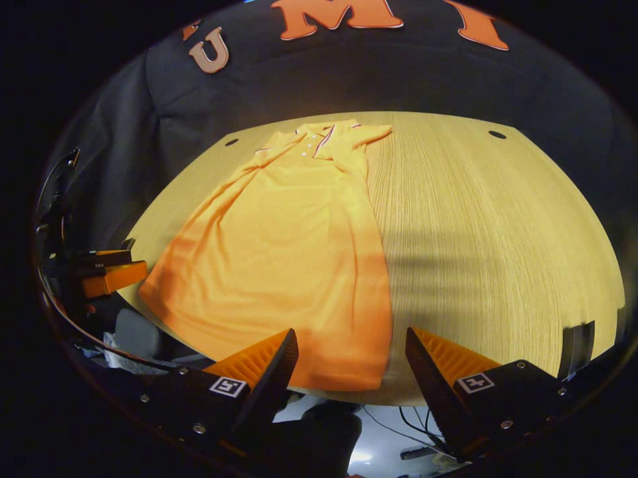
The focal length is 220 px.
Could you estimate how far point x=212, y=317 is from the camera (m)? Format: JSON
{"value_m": 0.192}
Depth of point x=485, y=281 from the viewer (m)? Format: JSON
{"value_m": 0.151}
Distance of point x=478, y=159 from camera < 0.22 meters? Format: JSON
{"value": false}
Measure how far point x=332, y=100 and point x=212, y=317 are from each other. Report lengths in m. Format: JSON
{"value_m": 0.706}
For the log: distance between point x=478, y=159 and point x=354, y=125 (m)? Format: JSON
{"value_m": 0.298}
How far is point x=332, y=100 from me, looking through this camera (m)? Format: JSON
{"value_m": 0.548}
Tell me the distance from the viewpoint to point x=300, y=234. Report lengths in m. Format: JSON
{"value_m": 0.244}
